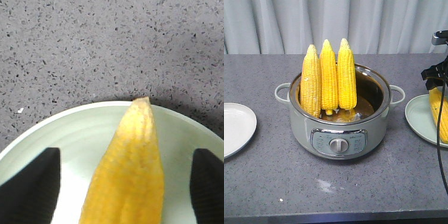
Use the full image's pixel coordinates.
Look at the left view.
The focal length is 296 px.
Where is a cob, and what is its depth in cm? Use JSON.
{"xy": [129, 189], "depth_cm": 14.3}
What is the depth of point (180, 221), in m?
0.20
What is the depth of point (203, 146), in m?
0.19
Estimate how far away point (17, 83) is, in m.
0.22
